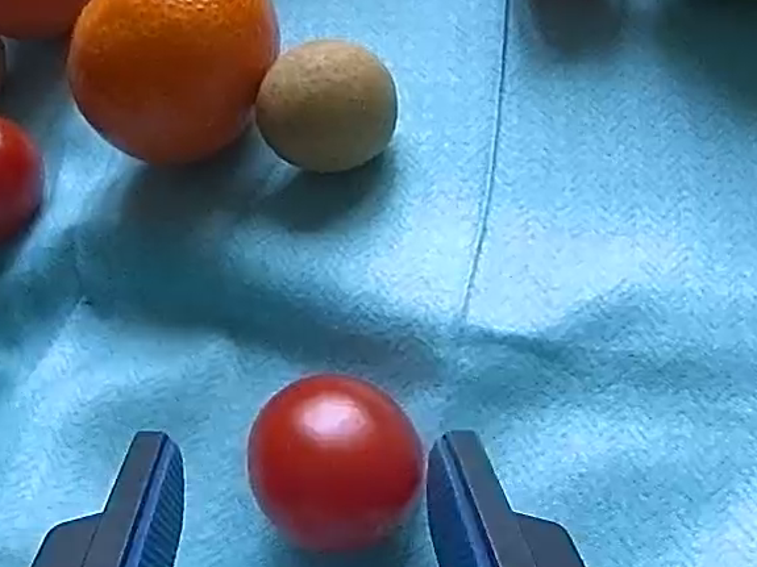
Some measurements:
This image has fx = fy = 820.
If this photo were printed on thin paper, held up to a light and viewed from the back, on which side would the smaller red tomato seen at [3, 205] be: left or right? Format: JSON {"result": "right"}
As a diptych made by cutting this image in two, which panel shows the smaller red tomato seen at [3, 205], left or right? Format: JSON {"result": "left"}
